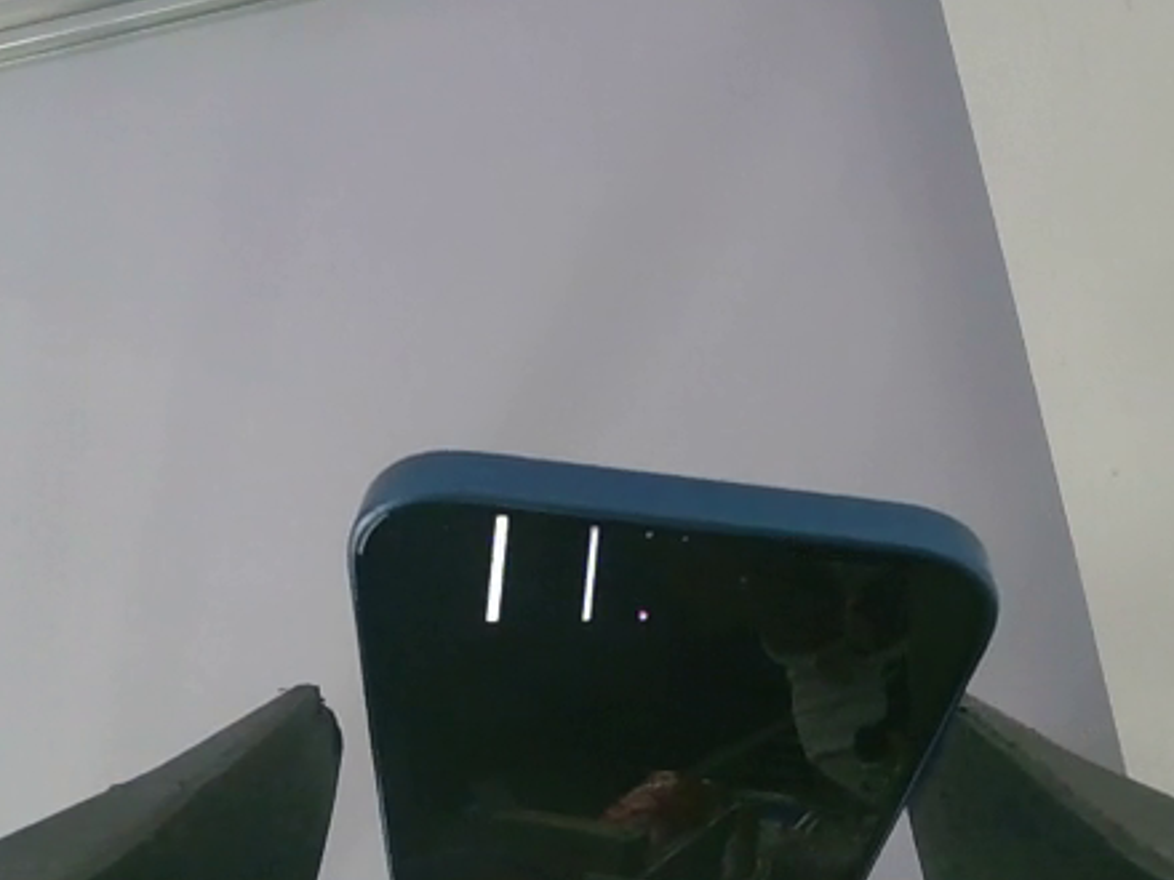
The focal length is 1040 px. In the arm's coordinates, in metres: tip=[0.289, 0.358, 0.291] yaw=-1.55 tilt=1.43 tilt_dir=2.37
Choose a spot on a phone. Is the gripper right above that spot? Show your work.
Phone: at (663, 702)
Going straight down, the gripper lands at: (617, 694)
Error right in the picture ≈ 0.000 m
Error up in the picture ≈ 0.014 m
Picture right, in the arm's axes = (cos(yaw), sin(yaw)) = (cos(-1.55), sin(-1.55)) = (0.021, -1.000)
Picture up, in the arm's axes = (-sin(yaw), cos(yaw)) = (1.000, 0.021)
Move = error right · picture right + error up · picture up = 0.000 · (0.021, -1.000) + 0.014 · (1.000, 0.021) = (0.014, 0.000) m
New position = tip + move = (0.289, 0.358) + (0.014, 0.000) = (0.303, 0.358) m
Length of the move = √(0.014² + 0.000²) = 0.014 m
Lined up (within 0.02 m)? 0.014 < 0.02, so yes
